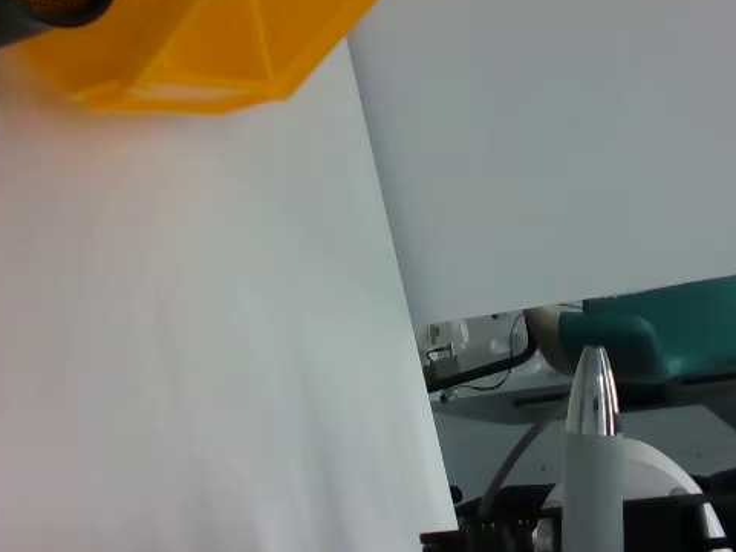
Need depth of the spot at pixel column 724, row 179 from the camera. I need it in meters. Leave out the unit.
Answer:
0.702
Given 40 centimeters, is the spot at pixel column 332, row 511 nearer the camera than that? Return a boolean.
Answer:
False
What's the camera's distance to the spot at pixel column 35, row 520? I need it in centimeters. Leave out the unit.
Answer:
34.3
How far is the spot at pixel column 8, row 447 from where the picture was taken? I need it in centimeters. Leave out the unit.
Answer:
33.6
